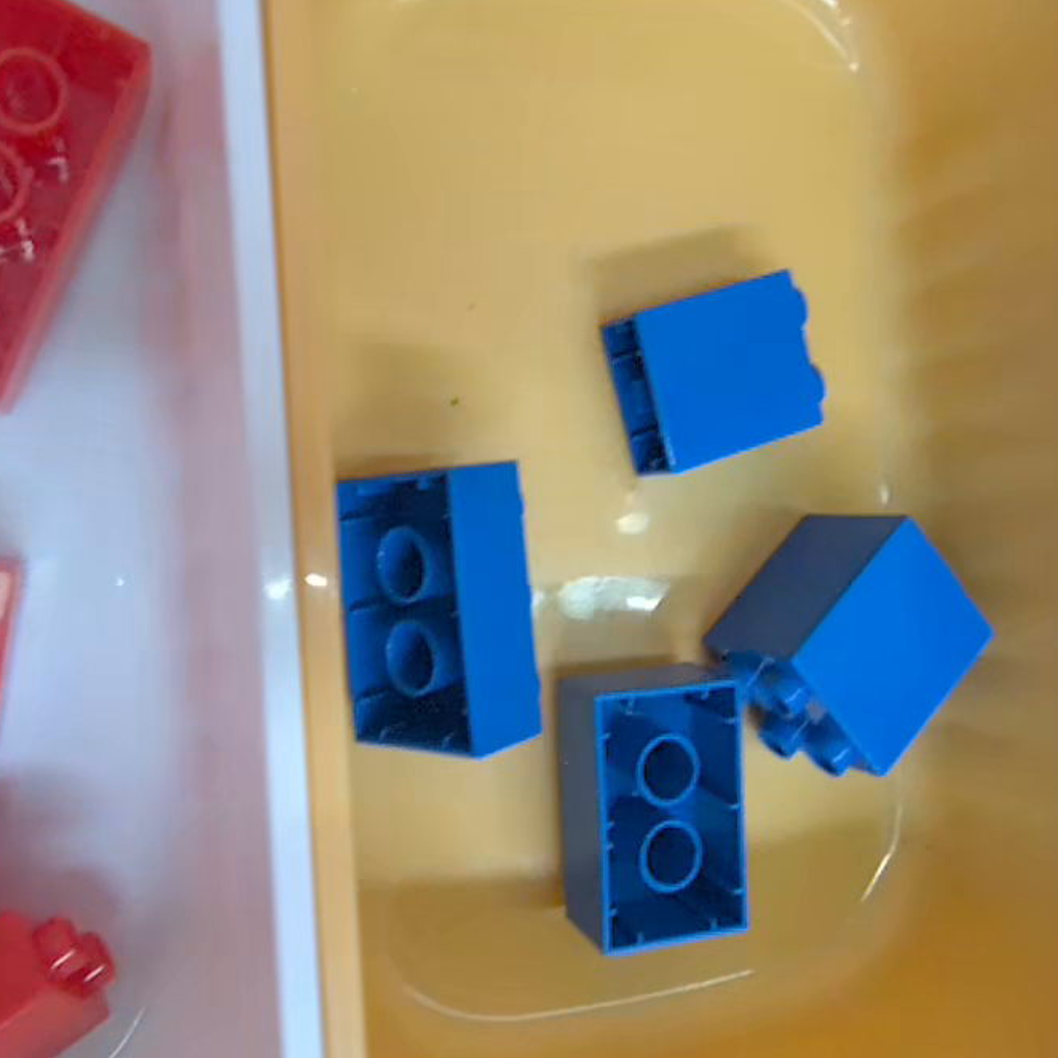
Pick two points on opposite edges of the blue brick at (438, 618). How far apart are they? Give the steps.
Actual span ~ 4.8 cm
Edge pixels: (426, 471), (450, 752)
Span in pixels = sqrt((450 - 426)**2 + (752 - 471)**2) = 282 px
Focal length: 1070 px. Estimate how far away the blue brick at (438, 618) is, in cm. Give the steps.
Depth = focal length * actual span / span in pixels = 1070 * 4.8 / 282 = 18.2 cm
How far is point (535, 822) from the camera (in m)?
0.229
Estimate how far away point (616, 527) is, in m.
0.232
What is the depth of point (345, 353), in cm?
21.5
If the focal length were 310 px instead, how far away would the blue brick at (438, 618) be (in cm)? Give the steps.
Depth = focal length * actual span / span in pixels = 310 * 4.8 / 282 = 5.3 cm
